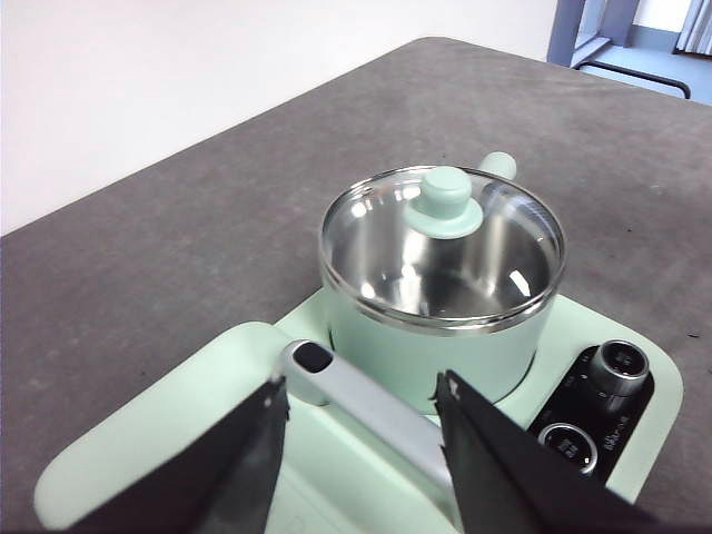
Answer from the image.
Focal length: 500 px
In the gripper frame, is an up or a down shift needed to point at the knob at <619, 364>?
down
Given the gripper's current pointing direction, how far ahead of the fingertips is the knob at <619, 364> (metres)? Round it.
about 0.19 m
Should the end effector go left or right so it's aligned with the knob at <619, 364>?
right
